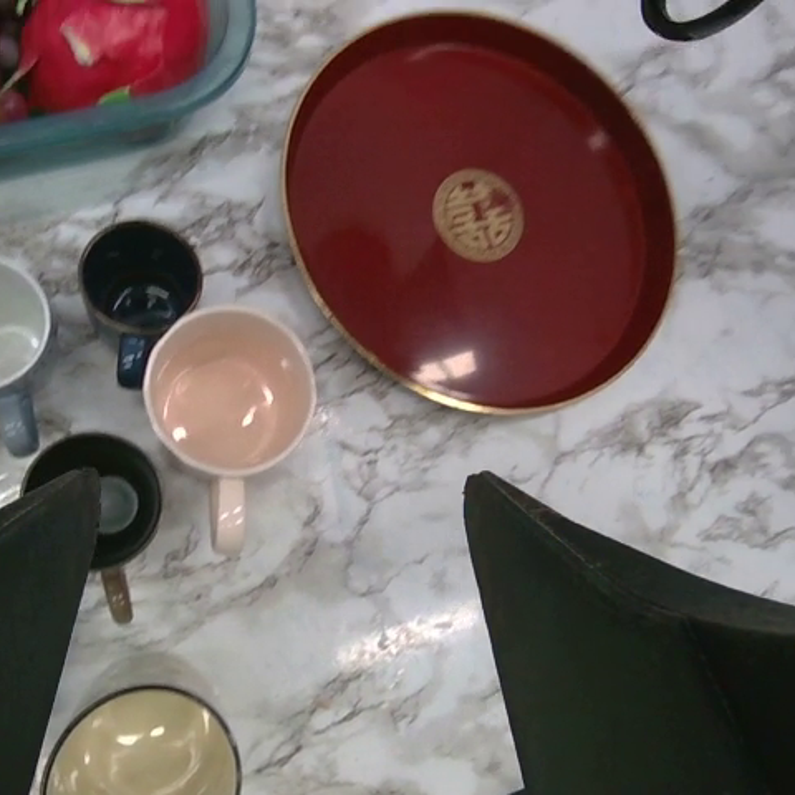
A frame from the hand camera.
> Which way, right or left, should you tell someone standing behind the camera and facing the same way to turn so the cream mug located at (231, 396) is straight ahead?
left
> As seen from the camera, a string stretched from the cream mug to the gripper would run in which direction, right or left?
right
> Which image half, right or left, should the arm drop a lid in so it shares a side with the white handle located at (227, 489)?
left
